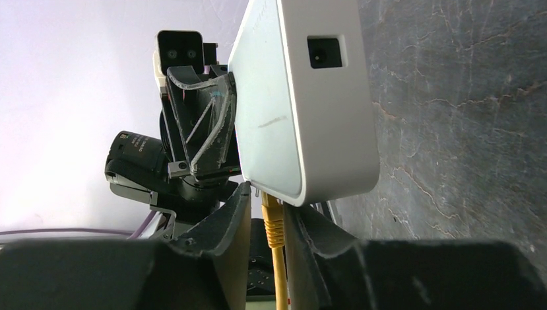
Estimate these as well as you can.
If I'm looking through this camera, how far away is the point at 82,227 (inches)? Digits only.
29.6
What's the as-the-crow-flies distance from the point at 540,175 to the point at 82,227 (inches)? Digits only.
35.9
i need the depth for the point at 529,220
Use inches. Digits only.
3.7
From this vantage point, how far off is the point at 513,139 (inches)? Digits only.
3.9
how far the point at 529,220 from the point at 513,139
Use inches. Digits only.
1.1
